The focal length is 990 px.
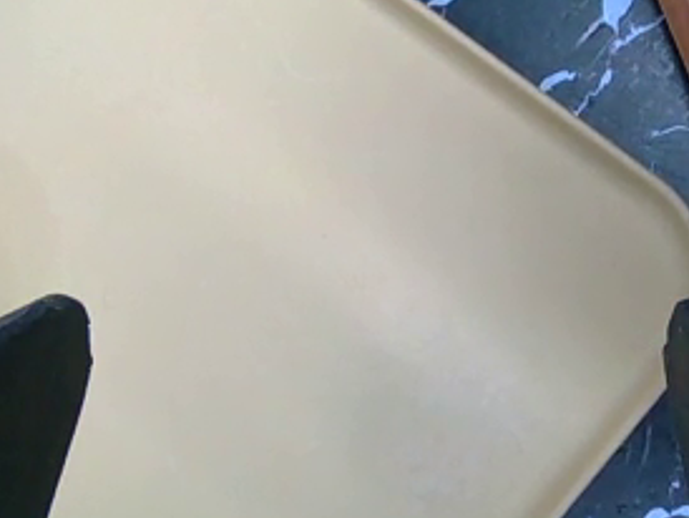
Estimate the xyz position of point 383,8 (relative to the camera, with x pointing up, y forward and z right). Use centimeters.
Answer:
(7.2, 28.3, 1.1)

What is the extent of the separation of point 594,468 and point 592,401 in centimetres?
1.8

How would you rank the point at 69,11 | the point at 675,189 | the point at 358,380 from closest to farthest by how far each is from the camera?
the point at 675,189 → the point at 358,380 → the point at 69,11

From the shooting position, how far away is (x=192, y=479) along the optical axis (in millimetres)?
312

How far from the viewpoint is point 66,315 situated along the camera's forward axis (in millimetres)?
144

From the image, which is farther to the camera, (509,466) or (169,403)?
(169,403)

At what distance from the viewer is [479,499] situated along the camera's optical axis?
284 millimetres

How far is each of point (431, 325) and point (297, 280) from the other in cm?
4.2

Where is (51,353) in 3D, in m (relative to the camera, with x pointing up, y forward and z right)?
(-0.012, 0.137, -0.039)

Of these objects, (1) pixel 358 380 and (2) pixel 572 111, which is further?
(1) pixel 358 380

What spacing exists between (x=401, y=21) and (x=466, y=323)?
8.8cm

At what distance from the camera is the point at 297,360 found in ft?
0.980

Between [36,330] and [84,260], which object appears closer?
[36,330]

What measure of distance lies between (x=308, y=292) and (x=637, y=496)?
4.34 inches

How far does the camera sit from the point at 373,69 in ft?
0.937

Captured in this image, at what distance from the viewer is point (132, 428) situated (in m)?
0.318

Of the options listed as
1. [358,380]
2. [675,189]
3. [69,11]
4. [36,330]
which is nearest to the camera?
[36,330]

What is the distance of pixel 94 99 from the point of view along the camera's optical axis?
0.315m

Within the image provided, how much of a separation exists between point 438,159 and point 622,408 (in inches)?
3.38

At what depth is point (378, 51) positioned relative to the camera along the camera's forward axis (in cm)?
28.5

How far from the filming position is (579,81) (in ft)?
0.886

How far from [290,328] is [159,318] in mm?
43

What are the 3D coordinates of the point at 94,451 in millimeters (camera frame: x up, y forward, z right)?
(-60, 322, -78)
